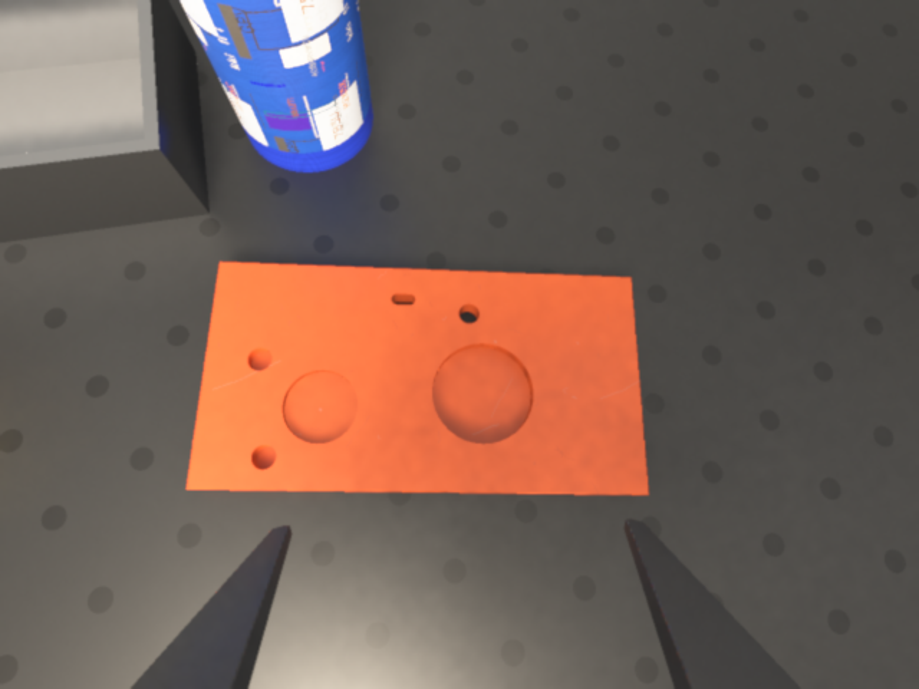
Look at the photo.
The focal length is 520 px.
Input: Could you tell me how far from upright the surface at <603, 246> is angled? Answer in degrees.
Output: 90
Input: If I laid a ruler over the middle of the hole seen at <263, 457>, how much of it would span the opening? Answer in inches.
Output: 0.4
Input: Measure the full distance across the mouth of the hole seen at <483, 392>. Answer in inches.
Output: 1.7
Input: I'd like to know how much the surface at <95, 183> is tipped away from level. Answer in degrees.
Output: 90
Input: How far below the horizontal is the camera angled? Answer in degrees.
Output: 74
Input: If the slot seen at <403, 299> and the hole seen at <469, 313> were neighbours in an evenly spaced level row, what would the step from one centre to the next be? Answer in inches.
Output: 1.2
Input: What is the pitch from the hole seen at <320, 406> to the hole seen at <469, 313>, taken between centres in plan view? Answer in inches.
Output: 2.9
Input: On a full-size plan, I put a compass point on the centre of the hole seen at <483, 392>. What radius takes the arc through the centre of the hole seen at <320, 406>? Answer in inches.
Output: 2.7
